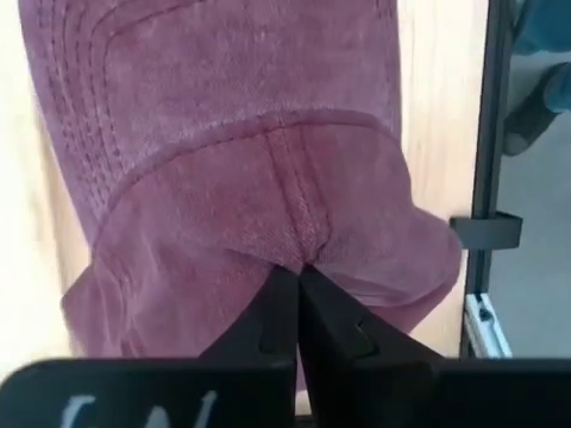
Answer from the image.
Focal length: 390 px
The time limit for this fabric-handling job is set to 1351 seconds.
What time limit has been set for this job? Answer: The time limit for this job is 1351 seconds.
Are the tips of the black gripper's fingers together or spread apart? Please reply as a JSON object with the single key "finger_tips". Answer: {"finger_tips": "together"}
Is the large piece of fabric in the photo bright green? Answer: No, the fabric is a purplish maroon colour.
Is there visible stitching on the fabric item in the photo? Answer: Yes, stitching is visible on the fabric item.
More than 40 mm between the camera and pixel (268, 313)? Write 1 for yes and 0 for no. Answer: 1
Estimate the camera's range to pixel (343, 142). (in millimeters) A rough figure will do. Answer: 109
